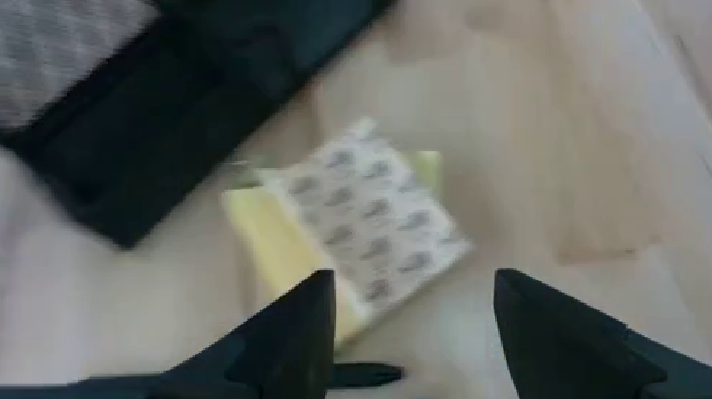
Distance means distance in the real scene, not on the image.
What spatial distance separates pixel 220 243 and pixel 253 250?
1.30 inches

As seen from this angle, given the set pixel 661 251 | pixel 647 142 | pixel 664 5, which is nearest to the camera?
pixel 661 251

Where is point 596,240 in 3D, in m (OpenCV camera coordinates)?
(0.103, 0.017, 0.197)

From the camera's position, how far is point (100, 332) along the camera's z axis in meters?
0.216

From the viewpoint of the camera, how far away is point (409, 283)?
0.635 feet

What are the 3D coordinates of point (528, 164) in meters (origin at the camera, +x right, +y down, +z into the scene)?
(0.080, -0.016, 0.215)

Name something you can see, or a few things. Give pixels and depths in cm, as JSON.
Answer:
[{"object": "organizer", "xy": [167, 74], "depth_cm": 26.8}]

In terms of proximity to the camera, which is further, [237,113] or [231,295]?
[237,113]

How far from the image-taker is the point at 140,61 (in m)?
0.275

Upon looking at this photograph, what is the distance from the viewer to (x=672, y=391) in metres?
0.054

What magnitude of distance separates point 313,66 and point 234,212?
0.317 feet

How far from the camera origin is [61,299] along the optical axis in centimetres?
22.6

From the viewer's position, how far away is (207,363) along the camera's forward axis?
64 millimetres

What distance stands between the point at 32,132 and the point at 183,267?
0.421 feet

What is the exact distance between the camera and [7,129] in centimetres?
27.3

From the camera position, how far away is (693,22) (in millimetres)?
233

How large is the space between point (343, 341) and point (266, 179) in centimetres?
8.0

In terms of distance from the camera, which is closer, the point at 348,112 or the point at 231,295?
the point at 231,295
